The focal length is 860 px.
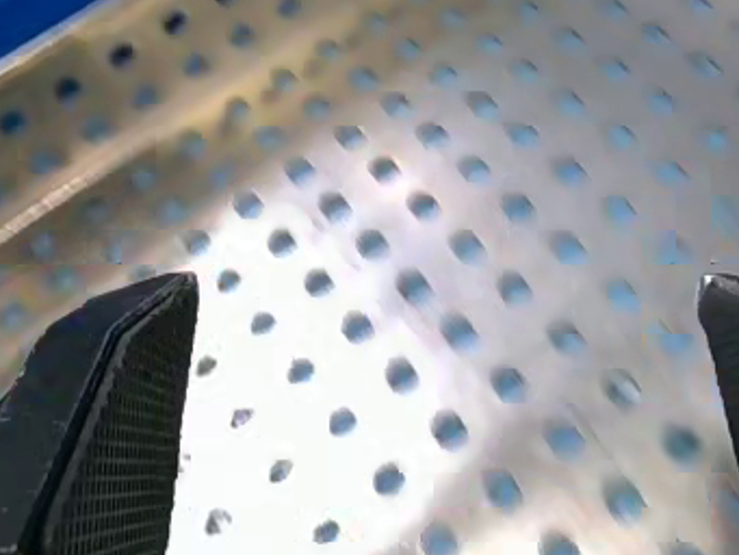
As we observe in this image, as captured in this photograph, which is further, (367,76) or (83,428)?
(367,76)

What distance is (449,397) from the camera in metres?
0.163

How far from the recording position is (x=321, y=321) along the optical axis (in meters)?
0.177

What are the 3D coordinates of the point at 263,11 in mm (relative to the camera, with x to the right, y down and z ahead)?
(-26, -65, 205)

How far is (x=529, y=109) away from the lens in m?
0.194

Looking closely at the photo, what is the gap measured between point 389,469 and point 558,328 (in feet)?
0.138

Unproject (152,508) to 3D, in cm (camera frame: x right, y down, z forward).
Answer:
(-2.1, 2.2, 8.2)

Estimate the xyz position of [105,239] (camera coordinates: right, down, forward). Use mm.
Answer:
(-60, -9, 193)

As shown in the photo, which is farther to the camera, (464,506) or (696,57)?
(696,57)

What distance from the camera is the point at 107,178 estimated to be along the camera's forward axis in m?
0.200

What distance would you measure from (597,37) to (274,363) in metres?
0.107

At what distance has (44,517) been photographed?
61 millimetres

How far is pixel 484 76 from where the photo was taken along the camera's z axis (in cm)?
20.0

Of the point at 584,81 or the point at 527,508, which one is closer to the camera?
the point at 527,508

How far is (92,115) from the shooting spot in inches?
7.79

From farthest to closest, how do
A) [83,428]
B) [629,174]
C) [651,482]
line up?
[629,174], [651,482], [83,428]

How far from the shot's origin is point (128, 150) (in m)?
0.199

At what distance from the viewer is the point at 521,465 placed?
6.09 inches

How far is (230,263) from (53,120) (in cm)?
5.5

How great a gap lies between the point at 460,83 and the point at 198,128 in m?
0.063

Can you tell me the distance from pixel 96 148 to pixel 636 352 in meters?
0.128

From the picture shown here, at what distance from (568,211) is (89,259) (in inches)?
4.15

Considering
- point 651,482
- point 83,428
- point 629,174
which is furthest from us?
point 629,174
